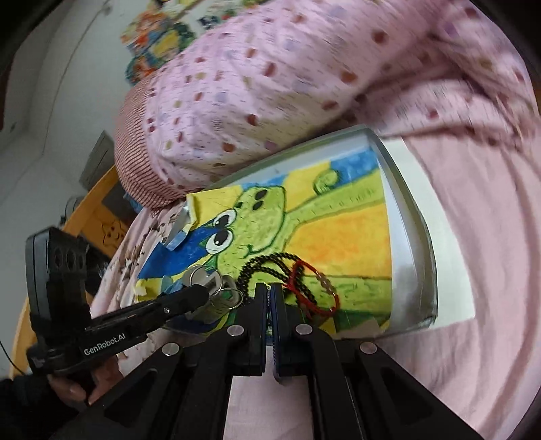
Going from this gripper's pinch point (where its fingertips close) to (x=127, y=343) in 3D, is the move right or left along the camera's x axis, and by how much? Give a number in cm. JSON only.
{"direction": "left", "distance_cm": 9.0}

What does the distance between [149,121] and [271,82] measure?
29.7cm

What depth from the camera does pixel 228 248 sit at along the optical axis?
0.281 metres

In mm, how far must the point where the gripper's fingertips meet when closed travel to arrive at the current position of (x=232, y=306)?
92

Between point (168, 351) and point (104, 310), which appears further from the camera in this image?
point (104, 310)

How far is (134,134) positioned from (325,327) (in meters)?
0.523

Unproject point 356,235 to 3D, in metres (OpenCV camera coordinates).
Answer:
(0.085, -0.001, 0.185)

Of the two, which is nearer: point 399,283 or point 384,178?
point 399,283

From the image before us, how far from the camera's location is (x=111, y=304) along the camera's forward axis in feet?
1.223

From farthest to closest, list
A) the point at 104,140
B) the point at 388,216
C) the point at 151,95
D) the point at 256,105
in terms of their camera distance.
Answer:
the point at 104,140
the point at 151,95
the point at 256,105
the point at 388,216

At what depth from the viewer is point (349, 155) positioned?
245mm

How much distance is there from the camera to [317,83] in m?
0.181

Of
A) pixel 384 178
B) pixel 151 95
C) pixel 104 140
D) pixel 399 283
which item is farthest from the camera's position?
pixel 104 140

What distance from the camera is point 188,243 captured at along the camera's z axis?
0.349 metres

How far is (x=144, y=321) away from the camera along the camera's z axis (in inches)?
4.42

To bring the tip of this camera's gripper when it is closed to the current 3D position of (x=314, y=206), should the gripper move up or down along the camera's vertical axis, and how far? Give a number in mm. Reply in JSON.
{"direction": "up", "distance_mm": 71}

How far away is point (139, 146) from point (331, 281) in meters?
0.456

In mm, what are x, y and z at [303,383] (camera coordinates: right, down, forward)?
(28, 114, 129)

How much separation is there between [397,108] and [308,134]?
0.143 m

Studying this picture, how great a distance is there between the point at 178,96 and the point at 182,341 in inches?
15.90

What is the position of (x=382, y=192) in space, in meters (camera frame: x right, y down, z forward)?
(0.123, -0.046, 0.194)

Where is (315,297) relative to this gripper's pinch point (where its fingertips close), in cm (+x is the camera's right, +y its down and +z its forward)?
(4.1, 1.6, 4.1)

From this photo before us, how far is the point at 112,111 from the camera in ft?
2.936

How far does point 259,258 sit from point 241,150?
170mm

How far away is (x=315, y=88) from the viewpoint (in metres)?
0.187

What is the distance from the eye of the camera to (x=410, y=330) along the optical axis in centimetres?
10.3

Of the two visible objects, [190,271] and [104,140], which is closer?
[190,271]
